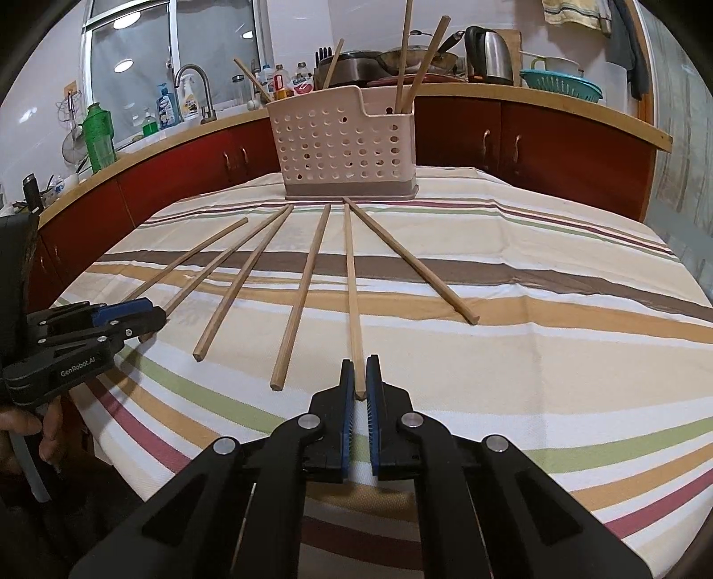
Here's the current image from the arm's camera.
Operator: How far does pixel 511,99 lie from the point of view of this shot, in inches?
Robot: Approximately 16.0 in.
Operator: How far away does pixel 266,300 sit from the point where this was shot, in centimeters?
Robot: Approximately 18.7 cm.
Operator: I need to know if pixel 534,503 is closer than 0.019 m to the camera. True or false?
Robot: False.
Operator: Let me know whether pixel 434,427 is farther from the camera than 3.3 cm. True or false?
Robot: True.
